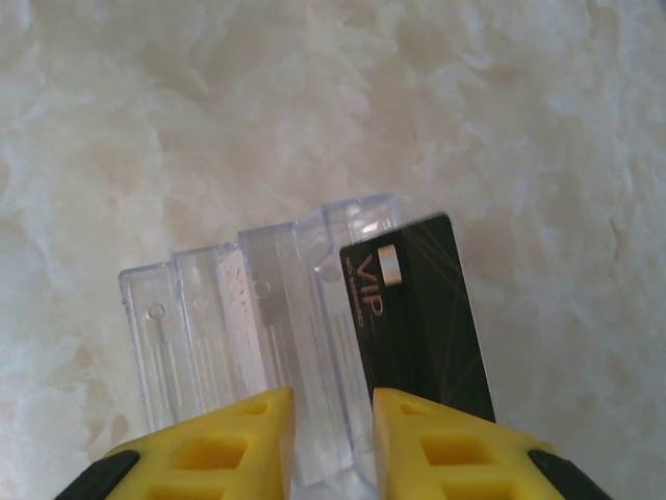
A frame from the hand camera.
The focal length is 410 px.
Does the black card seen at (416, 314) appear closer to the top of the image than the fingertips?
yes

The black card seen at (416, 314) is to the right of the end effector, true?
yes

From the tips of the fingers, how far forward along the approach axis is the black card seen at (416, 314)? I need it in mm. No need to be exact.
32

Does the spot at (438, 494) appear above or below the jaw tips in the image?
below

